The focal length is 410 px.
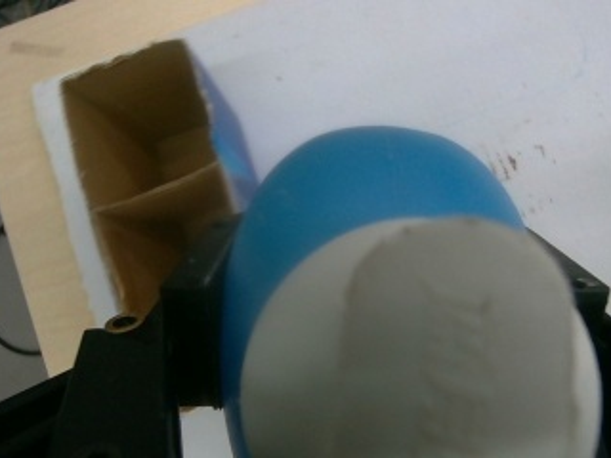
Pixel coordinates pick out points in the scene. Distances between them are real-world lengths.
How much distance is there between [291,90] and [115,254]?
10.23 inches

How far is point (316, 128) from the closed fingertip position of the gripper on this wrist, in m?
0.357

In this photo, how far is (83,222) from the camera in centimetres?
46.5

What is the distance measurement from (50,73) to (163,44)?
0.277 meters

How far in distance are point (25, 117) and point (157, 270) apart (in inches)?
11.34

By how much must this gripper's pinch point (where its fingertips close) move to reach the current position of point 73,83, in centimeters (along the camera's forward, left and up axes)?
(19.6, 18.5, 11.4)

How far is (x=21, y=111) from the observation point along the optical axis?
486 millimetres

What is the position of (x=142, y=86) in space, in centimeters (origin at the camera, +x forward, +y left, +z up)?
(34.3, 13.4, 11.7)

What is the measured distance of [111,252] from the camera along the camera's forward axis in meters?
0.294

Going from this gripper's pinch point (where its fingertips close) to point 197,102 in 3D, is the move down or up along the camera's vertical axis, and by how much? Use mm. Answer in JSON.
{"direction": "up", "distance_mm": 127}

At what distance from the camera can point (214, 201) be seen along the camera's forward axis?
1.177ft

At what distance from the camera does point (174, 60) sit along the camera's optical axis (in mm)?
316

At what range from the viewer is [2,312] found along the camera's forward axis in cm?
109.6

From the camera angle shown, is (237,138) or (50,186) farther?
(50,186)

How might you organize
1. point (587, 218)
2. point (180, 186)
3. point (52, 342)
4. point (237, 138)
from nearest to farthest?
point (180, 186), point (237, 138), point (587, 218), point (52, 342)

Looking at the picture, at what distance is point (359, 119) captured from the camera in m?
0.446

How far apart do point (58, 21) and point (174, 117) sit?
0.231m

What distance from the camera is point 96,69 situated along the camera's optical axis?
1.009ft

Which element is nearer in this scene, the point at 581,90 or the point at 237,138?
the point at 237,138

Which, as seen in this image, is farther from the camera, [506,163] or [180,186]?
[506,163]

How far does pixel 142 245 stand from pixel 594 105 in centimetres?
47.2

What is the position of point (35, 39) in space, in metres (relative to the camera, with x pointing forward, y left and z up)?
(0.498, 0.320, 0.225)

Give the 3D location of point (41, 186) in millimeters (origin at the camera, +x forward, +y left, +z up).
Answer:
(478, 300, 49)

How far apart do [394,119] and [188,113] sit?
214 millimetres

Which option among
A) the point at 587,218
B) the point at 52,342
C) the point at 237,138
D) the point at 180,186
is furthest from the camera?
the point at 52,342

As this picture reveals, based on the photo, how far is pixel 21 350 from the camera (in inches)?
42.75

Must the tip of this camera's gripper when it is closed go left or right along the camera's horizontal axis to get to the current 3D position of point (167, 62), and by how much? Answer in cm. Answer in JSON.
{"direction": "left", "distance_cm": 12.0}
